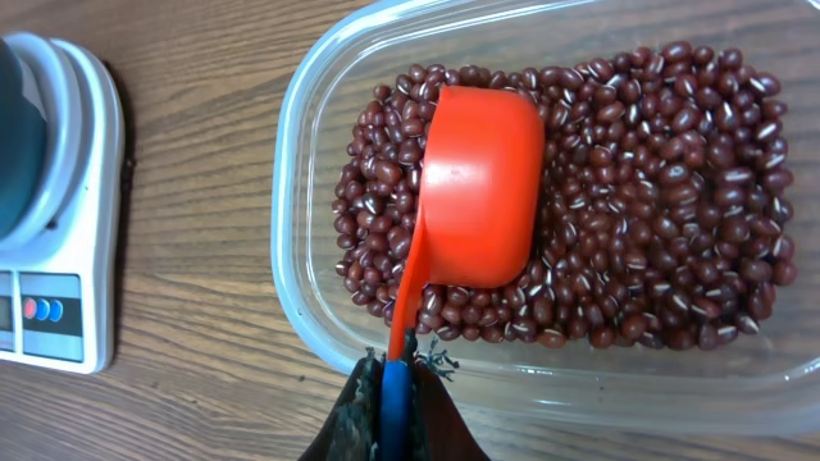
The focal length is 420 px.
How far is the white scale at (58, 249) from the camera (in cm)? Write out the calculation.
Physical span ≈ 21.2 cm
Opposite edges: (58, 368), (65, 42)
Apparent span = √((65 - 58)² + (368 - 42)²) = 326 px
Distance = focal length × physical span / apparent span = 420 × 21.2 / 326 = 27.3 cm
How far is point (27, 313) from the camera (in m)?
0.272
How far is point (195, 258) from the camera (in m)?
0.246
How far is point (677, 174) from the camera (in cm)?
12.2
